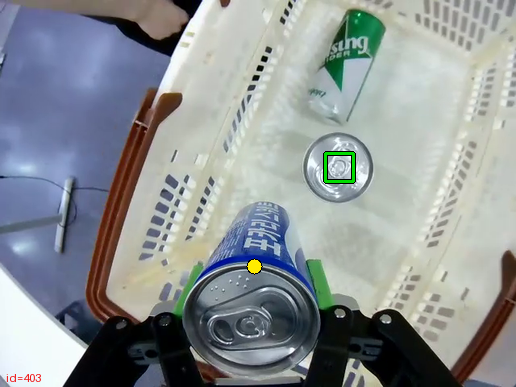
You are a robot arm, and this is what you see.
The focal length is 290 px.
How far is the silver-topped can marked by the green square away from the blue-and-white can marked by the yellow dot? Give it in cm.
12.7 cm
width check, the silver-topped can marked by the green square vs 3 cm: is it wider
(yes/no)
yes
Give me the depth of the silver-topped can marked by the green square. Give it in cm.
20.3 cm
